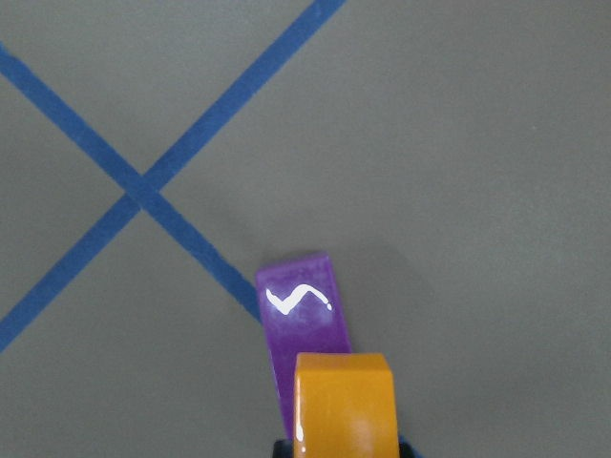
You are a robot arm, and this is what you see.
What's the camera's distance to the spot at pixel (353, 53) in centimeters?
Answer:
roughly 19.1cm
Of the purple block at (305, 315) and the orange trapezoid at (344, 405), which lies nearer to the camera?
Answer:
the orange trapezoid
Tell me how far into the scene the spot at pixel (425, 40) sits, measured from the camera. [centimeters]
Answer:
roughly 19.1cm
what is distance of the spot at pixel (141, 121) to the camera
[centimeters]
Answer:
roughly 19.2cm
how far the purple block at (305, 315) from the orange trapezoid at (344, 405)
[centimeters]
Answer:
roughly 4.4cm
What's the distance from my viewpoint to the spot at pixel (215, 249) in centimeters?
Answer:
roughly 19.5cm
